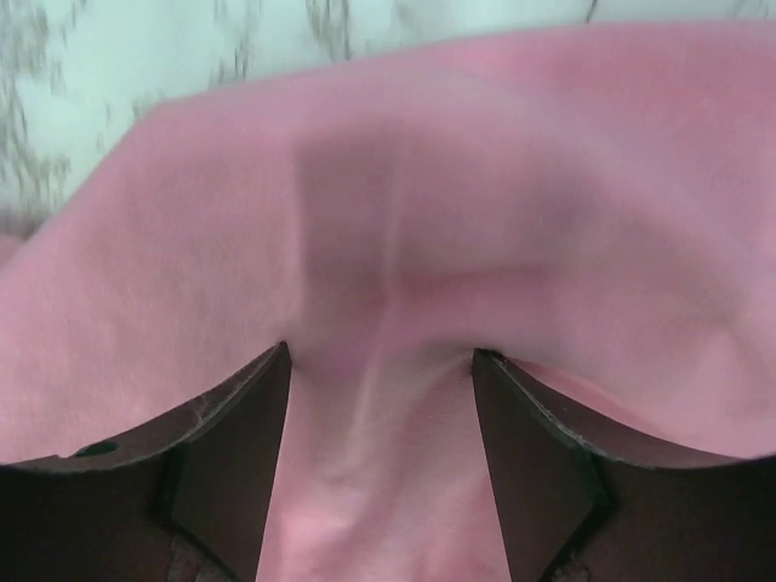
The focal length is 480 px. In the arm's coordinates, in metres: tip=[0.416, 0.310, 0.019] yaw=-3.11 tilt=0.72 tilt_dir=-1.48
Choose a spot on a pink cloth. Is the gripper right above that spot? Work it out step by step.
Pink cloth: pixel (551, 199)
Where the gripper would land: (379, 358)
Error right in the image ≈ 0.046 m
Error up in the image ≈ 0.049 m
Image right, in the arm's axes = (cos(yaw), sin(yaw)) = (cos(-3.11), sin(-3.11)) = (-1.000, -0.032)
Image up, in the arm's axes = (-sin(yaw), cos(yaw)) = (0.032, -1.000)
Move = error right × image right + error up × image up = 0.046 × (-1.000, -0.032) + 0.049 × (0.032, -1.000) = (-0.044, -0.050) m
Goal = tip + move = (0.416, 0.310) + (-0.044, -0.050) = (0.372, 0.260) m
Length of the move = √((-0.044)² + (-0.050)²) = 0.067 m
Lined up (within 0.02 m)? 0.067 ≥ 0.02, so no
